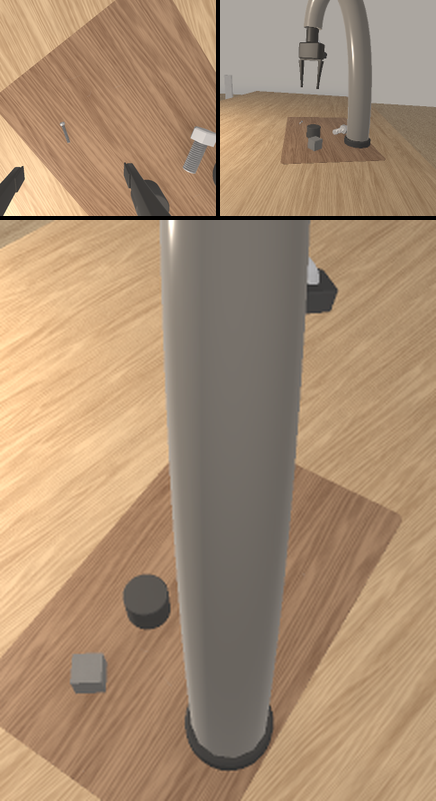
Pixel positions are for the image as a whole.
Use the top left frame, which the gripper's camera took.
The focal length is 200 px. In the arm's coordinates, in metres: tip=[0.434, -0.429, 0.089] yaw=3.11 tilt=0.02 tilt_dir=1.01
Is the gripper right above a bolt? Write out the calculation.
Bolt: pixel (64, 131)
Where the gripper would land: (80, 117)
Gap right in the image: about -0.025 m
Gap up in the image: about -0.020 m
Image right, in the arm's axes = (cos(yaw), sin(yaw)) = (cos(3.11), sin(3.11)) = (-1.000, 0.032)
Image up, in the arm's axes = (-sin(yaw), cos(yaw)) = (-0.032, -1.000)
Move = gap right * image right + gap up * image up = -0.025 * (-1.000, 0.032) + (-0.020) * (-0.032, -1.000) = (0.026, 0.019) m
New position = tip + move = (0.434, -0.429) + (0.026, 0.019) = (0.460, -0.410) m
Length of the move = sqrt(0.026^2 + 0.019^2) = 0.032 m
Lined up (within 0.02 m)? 0.032 >= 0.02, so no
